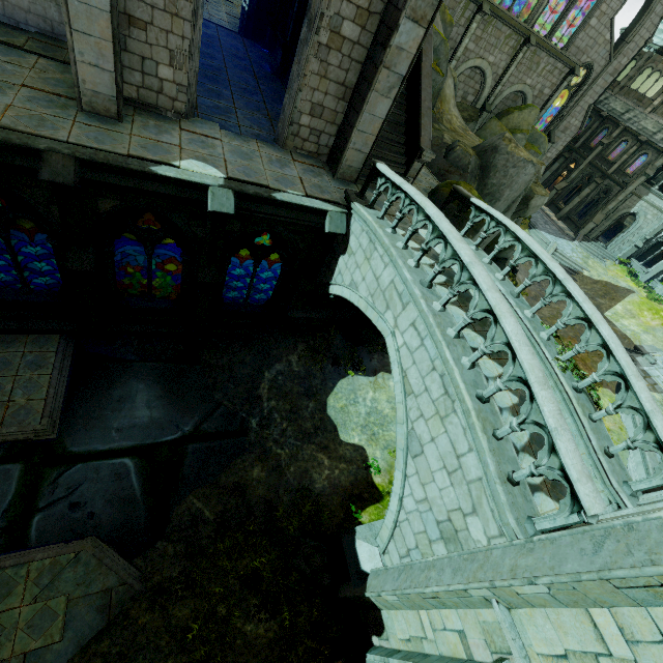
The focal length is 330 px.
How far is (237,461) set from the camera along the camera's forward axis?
416 inches

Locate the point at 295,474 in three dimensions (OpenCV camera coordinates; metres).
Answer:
(-1.16, 4.66, 10.76)

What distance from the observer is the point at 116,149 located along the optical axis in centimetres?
733

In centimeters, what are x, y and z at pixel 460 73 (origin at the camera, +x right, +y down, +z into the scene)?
(945, -1894, 2430)

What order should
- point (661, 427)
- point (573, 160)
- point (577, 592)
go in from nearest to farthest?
1. point (577, 592)
2. point (661, 427)
3. point (573, 160)

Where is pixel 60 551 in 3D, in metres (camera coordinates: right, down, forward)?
(-6.22, 5.06, 7.61)

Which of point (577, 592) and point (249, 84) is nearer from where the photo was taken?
point (577, 592)

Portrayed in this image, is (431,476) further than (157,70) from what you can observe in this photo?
No

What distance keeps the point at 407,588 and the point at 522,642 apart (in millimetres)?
2028

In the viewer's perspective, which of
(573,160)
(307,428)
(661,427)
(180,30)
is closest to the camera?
(661,427)

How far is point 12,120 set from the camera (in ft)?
21.7

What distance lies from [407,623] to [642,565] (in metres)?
5.42

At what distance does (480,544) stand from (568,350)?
200 inches

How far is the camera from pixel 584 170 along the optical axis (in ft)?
115

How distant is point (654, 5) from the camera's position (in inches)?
954

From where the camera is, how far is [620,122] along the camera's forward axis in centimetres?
3219

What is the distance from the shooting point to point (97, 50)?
694 centimetres

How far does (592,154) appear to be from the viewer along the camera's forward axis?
112ft

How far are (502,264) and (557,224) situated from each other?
22.5 meters

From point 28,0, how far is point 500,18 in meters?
26.5

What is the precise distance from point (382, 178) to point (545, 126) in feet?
104

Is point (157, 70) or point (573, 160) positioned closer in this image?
point (157, 70)

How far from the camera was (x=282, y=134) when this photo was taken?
10.3 metres
